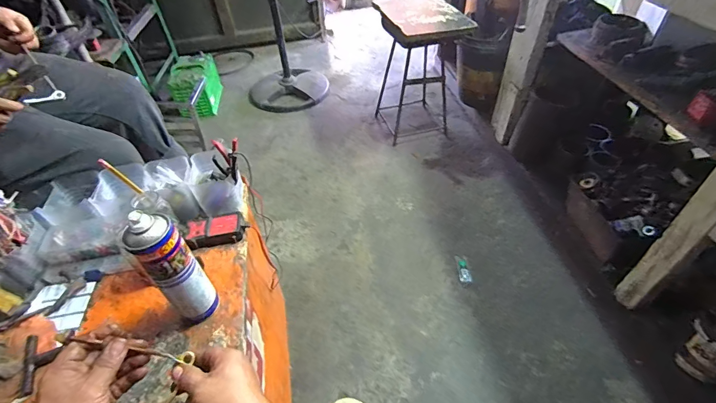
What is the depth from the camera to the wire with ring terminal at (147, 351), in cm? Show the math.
Edge pixels: (55, 338), (194, 359)
Actual size across the view ~ 17.2 cm
Apparent size = sqrt((194 - 55)**2 + (359 - 338)**2) = 141 px
Focal length ~ 380 px
Depth = focal length * actual size / apparent size = 380 * 17.2 / 141 = 46.4 cm
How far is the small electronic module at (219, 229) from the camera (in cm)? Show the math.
Edge pixels: (185, 237), (245, 226)
Actual size across the view ~ 12.1 cm
Apparent size = sqrt((245 - 185)**2 + (237 - 226)**2) = 61 px
Depth = focal length * actual size / apparent size = 380 * 12.1 / 61 = 75.4 cm
